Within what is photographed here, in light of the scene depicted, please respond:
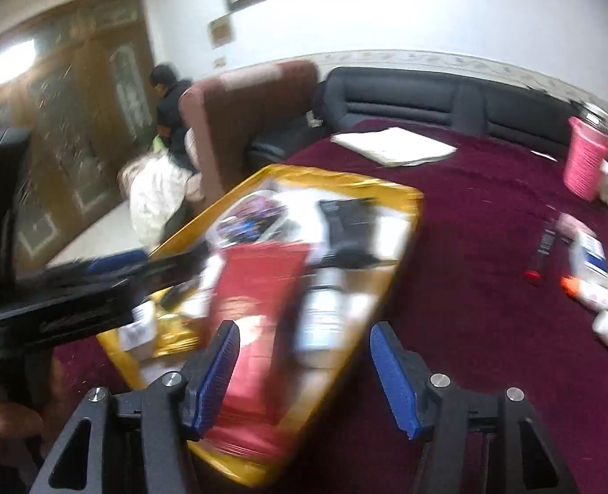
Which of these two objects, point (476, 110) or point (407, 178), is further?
point (476, 110)

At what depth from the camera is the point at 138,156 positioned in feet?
8.128

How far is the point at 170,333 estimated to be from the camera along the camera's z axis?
19.9 centimetres

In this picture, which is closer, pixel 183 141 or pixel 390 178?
pixel 390 178

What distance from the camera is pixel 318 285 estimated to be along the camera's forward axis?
215mm

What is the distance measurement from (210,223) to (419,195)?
25.0 centimetres

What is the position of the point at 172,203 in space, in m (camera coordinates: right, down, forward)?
(-0.830, -0.276, 1.558)

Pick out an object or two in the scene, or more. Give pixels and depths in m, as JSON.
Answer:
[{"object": "red snack packet", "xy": [259, 303], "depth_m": 0.169}, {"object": "yellow-rimmed tray", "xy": [343, 179], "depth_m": 0.339}]

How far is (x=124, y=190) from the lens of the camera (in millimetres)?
2120

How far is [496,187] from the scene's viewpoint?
13.93 inches

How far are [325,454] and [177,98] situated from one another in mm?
1670

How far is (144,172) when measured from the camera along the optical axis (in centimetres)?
154.0

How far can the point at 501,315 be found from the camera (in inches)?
7.62

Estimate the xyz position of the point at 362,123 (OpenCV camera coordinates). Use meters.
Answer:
(0.152, -0.326, 0.651)

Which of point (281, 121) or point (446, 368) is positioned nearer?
point (446, 368)

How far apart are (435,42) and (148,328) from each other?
71.01 inches

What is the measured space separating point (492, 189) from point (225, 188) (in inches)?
50.53

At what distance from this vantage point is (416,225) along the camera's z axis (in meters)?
0.287
